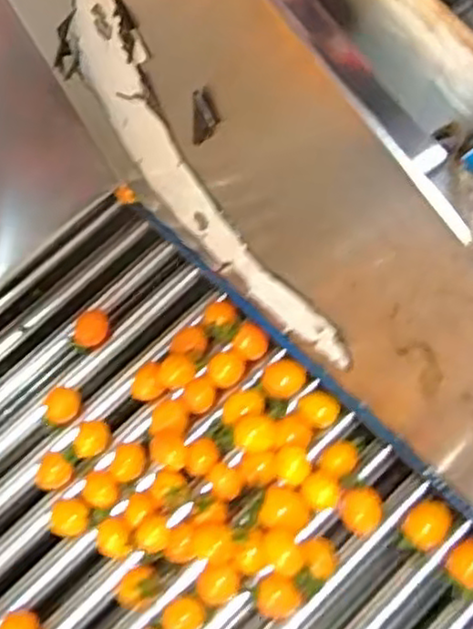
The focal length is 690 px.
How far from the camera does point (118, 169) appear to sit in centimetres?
52.1

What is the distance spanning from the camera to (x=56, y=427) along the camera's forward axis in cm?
51.2

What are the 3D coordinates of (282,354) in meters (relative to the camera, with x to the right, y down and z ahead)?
(0.031, 0.027, 0.528)

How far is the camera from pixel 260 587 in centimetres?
46.1

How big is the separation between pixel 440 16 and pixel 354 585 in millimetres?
346

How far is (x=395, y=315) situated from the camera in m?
0.402

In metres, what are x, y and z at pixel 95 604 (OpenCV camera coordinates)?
(-0.097, 0.192, 0.477)

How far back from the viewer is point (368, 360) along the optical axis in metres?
0.440

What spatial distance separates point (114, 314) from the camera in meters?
0.548

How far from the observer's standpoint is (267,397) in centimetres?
50.7

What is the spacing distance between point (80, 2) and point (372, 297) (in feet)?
0.889

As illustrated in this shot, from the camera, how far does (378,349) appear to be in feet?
1.399

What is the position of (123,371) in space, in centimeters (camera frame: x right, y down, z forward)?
(-8.8, 4.2, 52.9)

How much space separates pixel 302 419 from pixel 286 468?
36 millimetres

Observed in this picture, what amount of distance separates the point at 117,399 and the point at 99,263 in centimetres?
11.7

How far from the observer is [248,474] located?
48.3 centimetres

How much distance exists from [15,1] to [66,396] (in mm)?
306

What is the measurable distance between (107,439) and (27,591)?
114 mm
